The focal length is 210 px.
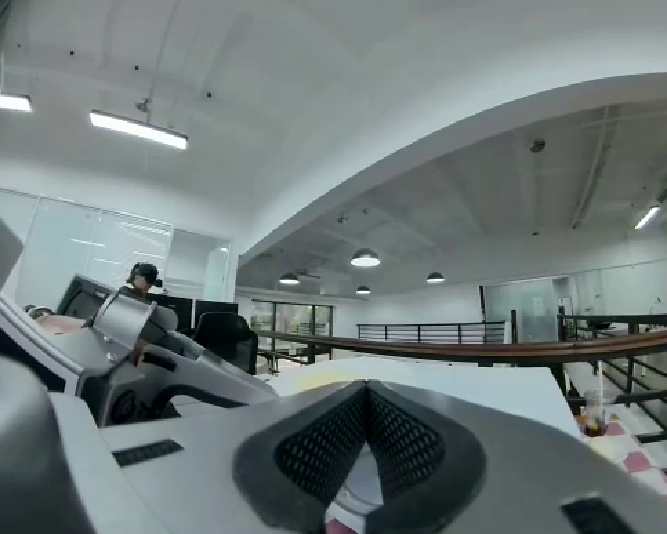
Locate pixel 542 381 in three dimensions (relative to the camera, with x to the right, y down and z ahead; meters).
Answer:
(0.294, 0.164, 0.182)

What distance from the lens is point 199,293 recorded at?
305.8cm

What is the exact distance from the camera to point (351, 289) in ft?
18.73

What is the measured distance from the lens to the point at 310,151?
2234 millimetres

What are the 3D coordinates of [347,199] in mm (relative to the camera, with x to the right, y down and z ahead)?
(108, -579, 1753)

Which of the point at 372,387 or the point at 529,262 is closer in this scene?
the point at 372,387

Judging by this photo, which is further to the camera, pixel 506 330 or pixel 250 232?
pixel 506 330

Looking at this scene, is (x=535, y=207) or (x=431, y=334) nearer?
(x=535, y=207)

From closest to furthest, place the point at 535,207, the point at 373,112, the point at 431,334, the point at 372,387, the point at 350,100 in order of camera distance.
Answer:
1. the point at 372,387
2. the point at 373,112
3. the point at 350,100
4. the point at 535,207
5. the point at 431,334

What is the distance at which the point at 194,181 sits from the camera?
119.84 inches

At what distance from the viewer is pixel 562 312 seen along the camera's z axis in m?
2.85

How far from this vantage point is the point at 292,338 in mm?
1761

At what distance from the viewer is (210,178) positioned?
319.9 centimetres

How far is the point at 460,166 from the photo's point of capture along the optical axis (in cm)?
246.6

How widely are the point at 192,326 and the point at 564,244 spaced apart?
617.0 cm

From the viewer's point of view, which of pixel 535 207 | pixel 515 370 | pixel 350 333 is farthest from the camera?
pixel 350 333

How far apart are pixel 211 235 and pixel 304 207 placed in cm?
201.1

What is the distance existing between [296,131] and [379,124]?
5.519ft

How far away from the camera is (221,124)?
2.56 metres

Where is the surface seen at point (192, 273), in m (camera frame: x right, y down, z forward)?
(-2.184, 0.076, 3.030)

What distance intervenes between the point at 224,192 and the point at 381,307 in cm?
448.9

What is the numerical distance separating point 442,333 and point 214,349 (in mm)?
5101

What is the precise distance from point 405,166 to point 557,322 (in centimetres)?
503.3
